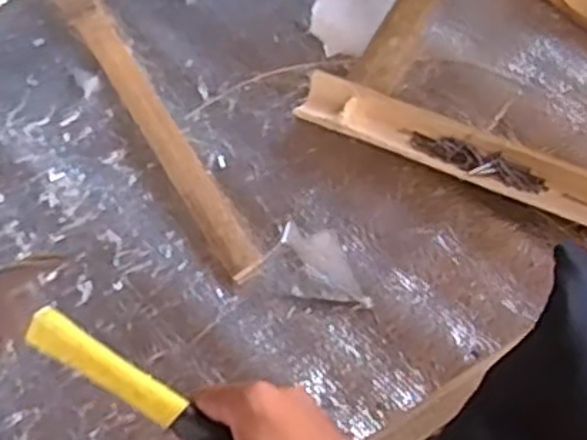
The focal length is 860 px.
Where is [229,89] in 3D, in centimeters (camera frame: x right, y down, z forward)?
(-5.9, -12.5, 84.4)

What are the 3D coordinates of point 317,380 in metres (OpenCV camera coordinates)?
(0.021, 0.126, 0.682)

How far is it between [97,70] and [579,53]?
46.5cm

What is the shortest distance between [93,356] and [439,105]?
0.40 metres

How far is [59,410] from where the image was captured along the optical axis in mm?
726

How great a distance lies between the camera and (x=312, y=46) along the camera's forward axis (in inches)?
32.46

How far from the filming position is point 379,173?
758 millimetres

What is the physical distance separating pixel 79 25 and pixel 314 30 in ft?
0.81

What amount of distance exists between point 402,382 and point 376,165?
20.0 centimetres

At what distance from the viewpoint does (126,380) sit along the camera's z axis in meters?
0.50

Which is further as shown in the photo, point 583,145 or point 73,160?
point 73,160

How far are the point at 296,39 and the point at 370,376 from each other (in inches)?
13.34

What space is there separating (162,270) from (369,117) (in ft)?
0.73

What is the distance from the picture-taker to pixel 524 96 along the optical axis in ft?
2.40

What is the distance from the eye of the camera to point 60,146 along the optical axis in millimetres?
854

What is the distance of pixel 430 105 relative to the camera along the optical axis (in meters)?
0.77

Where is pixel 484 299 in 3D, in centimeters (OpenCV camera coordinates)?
(15.4, 6.4, 67.9)

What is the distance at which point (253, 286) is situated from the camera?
0.74 metres

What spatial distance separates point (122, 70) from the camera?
874 millimetres

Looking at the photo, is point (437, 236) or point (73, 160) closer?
point (437, 236)
